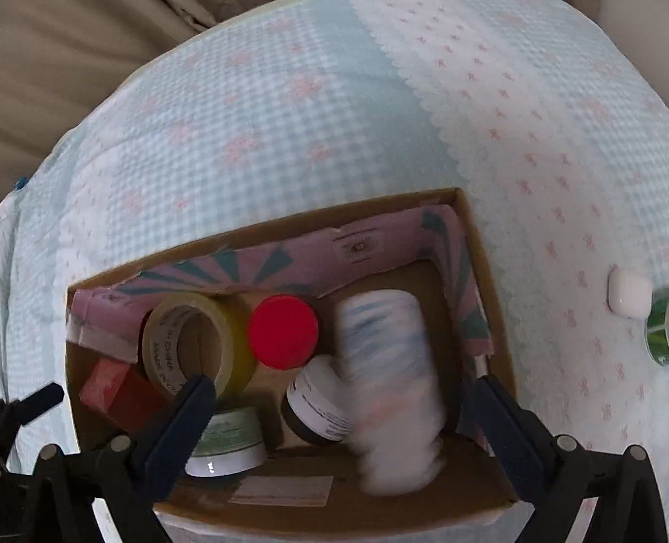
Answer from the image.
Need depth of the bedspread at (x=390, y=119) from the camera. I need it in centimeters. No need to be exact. Around 27 centimeters.
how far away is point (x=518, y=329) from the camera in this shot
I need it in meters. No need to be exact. Around 0.20 meters.
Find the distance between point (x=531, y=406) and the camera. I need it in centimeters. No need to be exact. Around 18 centimeters.
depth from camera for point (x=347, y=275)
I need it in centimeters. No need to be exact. Around 21 centimeters.
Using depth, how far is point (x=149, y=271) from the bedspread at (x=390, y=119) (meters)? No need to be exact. Around 0.25 meters.
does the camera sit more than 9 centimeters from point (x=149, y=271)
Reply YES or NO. YES.
